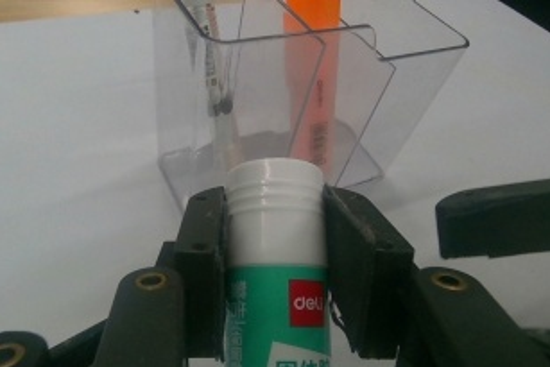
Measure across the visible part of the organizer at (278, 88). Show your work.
Physical size ≈ 13.0 cm
Edges: (156, 103), (427, 103)
Size in pixels = 427 - 156 = 271 px
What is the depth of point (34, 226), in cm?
18.5
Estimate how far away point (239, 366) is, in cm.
7.9
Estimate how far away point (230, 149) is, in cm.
15.3
